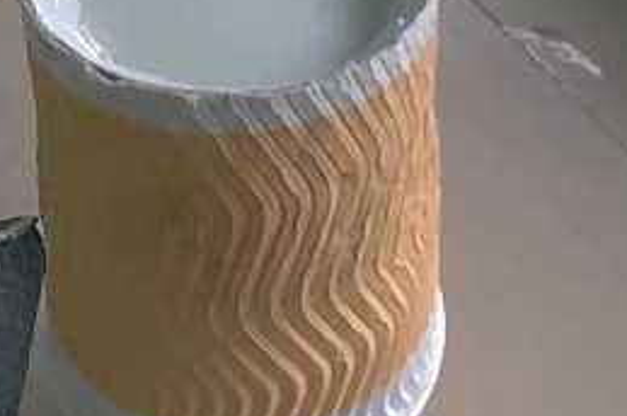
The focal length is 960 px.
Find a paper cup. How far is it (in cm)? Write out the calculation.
Position in the image: (231, 3)
Endpoints: (39, 177), (439, 172)
Span in pixels = sqrt((439 - 39)^2 + (177 - 172)^2) = 400 px
Physical span: about 5.7 cm
Distance from the camera = focal length * physical span / span in pixels = 960 * 5.7 / 400 = 13.7 cm
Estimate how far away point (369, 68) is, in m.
0.117
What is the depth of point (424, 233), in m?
0.140
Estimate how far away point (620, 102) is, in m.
0.329
